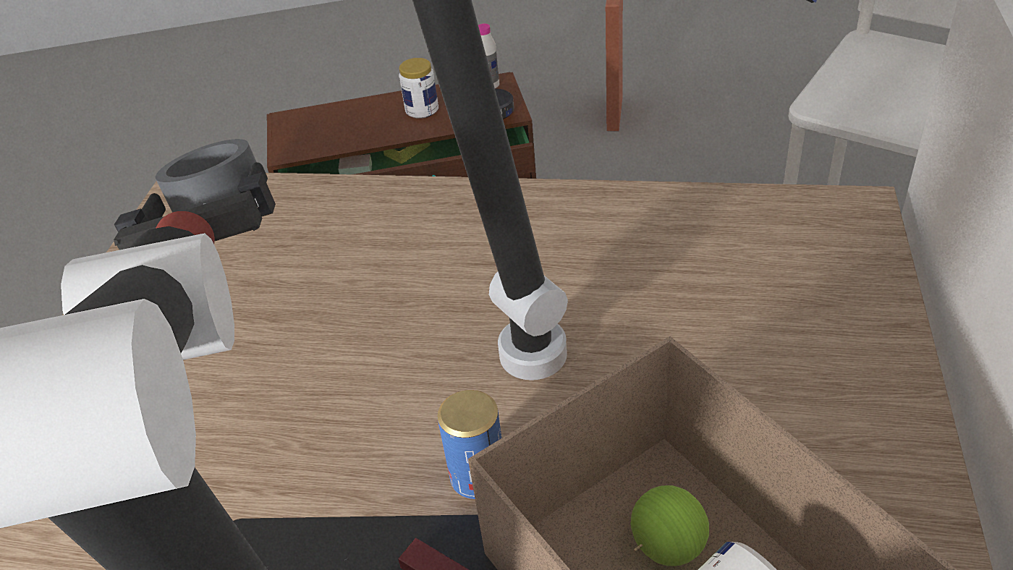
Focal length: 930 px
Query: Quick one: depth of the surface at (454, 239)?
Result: It's roughly 141.3 centimetres from the lens.
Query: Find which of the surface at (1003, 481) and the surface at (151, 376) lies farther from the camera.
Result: The surface at (1003, 481) is the farther one.
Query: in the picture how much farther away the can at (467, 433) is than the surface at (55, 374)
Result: Something like 57.7 centimetres.
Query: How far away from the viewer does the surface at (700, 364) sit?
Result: Close to 96.0 centimetres.
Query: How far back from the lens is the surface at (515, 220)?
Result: Roughly 102.1 centimetres.
